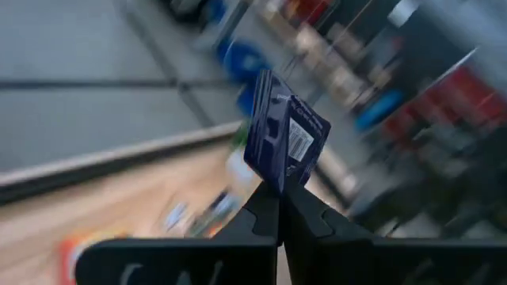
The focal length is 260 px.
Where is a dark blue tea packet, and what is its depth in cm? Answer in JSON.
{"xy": [279, 154], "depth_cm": 8.5}
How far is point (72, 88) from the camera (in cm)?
145.6
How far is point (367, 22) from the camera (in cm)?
350.8
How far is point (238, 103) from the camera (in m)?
2.482
